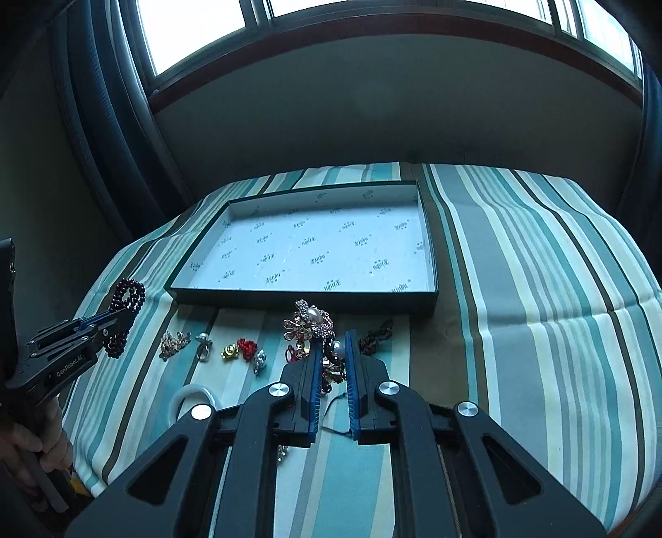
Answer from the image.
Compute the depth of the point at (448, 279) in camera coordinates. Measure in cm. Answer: Its depth is about 25.3 centimeters.
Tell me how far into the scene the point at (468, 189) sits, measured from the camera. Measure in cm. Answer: Somewhere near 40.2 centimeters.
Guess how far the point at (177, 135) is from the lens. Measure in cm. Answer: Depth: 72.4 centimeters.
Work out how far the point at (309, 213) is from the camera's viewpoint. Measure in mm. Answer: Approximately 394 millimeters.
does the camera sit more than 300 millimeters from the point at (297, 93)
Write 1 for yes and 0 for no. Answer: 1
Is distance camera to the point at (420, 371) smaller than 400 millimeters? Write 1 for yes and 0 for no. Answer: 1
